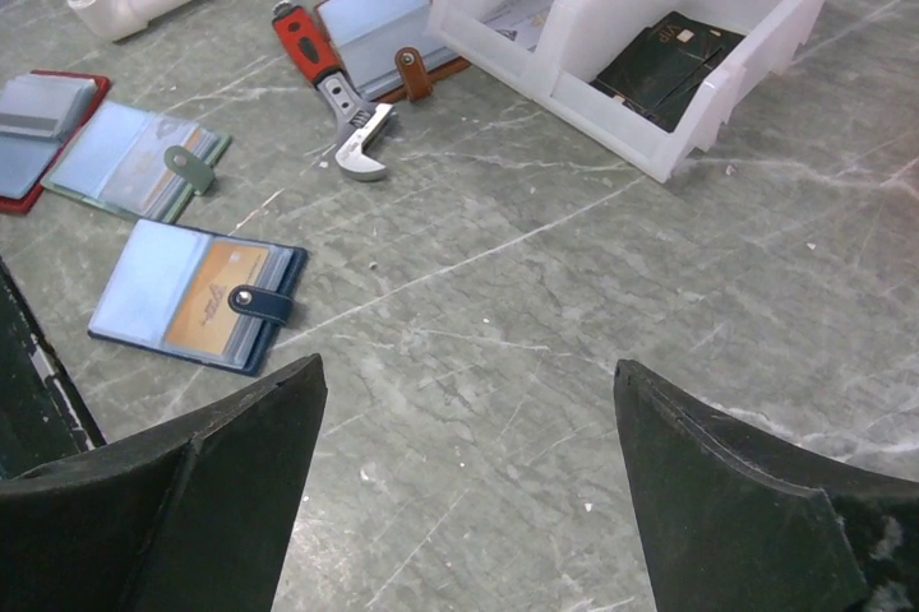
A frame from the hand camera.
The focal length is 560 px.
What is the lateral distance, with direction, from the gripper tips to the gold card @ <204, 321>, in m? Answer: 0.199m left
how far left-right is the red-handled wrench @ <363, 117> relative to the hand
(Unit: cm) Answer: 9.8cm left
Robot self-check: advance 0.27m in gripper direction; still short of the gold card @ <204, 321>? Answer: no
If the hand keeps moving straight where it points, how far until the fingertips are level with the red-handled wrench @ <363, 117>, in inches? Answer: 12.9in
